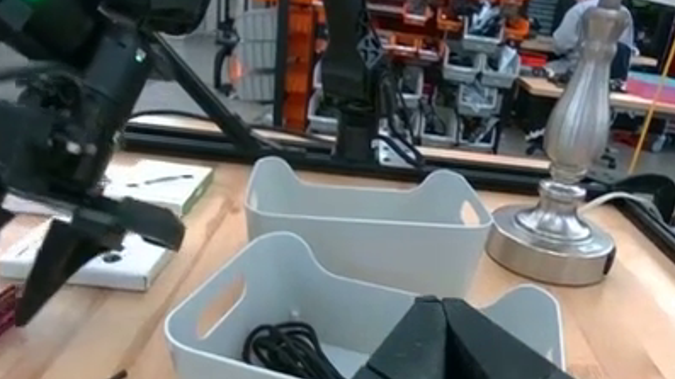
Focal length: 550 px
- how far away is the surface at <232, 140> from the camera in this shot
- approximately 29.9 inches
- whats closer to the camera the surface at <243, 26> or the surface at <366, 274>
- the surface at <366, 274>
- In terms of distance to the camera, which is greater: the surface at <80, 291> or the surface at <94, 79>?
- the surface at <80, 291>
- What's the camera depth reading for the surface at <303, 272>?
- approximately 14.9 inches
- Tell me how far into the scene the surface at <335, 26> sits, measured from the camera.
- approximately 26.1 inches
